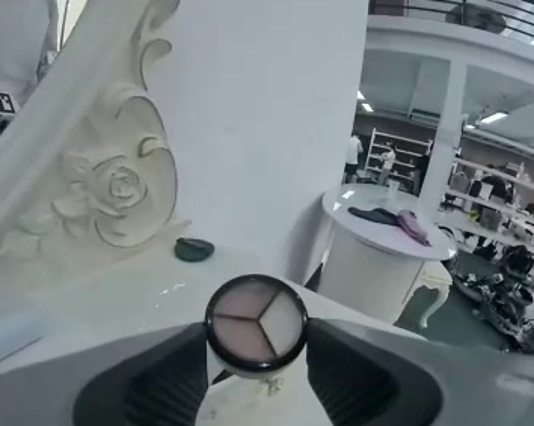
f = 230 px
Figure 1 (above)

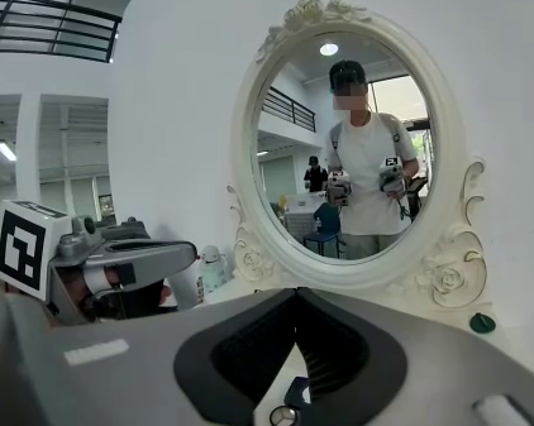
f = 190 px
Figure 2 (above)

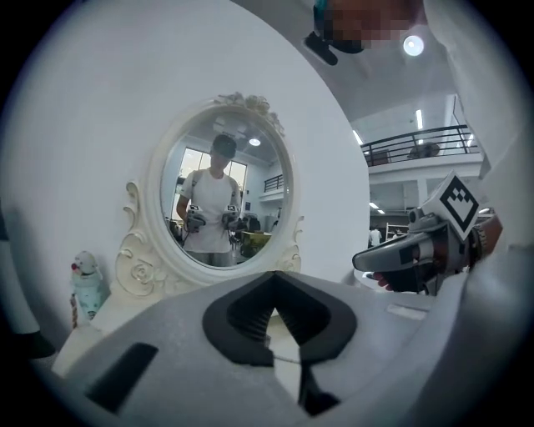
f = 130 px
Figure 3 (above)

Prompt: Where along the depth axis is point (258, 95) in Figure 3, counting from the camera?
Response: around 40.2 cm

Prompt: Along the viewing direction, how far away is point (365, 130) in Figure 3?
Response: around 344.9 cm

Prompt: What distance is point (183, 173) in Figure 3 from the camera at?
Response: around 33.0 cm

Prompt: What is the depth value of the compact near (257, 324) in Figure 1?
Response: around 8.9 cm

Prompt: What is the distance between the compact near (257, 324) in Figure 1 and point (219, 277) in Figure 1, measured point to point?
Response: around 18.2 cm

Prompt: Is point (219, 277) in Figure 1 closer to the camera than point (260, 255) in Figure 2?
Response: yes

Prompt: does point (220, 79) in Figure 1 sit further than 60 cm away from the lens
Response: no

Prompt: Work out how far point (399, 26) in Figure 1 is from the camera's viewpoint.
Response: around 214.5 cm

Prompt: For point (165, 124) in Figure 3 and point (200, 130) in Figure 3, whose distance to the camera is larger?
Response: point (200, 130) in Figure 3

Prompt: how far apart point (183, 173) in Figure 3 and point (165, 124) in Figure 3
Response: around 15.6 cm

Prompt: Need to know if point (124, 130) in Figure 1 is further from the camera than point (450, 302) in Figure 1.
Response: no

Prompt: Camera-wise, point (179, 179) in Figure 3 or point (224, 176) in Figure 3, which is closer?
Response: point (179, 179) in Figure 3

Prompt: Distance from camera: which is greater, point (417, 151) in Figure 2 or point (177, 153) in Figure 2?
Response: point (177, 153) in Figure 2

